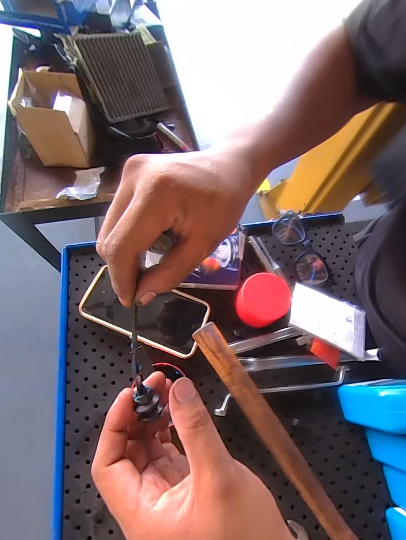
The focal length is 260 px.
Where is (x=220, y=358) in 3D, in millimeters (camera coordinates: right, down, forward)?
(21, 107, 318)

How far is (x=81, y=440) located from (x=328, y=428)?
11.81 inches

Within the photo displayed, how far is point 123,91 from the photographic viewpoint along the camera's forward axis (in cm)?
66.2

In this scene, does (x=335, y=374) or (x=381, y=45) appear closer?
(x=381, y=45)

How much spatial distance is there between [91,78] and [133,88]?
0.10 metres

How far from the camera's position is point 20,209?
57.2 centimetres

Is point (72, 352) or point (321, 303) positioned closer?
point (72, 352)

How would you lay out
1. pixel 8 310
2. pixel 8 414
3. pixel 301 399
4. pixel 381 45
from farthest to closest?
1. pixel 8 310
2. pixel 8 414
3. pixel 301 399
4. pixel 381 45

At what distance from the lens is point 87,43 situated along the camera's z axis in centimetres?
60.2

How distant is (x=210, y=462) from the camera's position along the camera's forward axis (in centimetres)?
15.4

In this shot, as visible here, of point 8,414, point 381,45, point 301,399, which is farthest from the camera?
point 8,414

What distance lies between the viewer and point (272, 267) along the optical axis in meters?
0.40

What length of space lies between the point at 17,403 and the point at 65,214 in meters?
1.20

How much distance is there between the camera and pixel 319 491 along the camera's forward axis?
27.9 centimetres

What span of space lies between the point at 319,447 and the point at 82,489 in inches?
10.97

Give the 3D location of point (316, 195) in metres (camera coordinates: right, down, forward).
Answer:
(0.501, -0.331, 1.159)

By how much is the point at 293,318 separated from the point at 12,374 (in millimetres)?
1577

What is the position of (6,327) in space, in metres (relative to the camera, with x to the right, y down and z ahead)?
(-1.098, 0.322, 1.464)

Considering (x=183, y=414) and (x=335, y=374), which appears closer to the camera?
(x=183, y=414)

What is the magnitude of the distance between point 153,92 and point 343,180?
79.3cm

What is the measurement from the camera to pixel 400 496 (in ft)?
0.95

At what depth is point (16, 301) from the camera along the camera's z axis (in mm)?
1539

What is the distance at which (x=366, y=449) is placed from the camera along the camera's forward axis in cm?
32.3
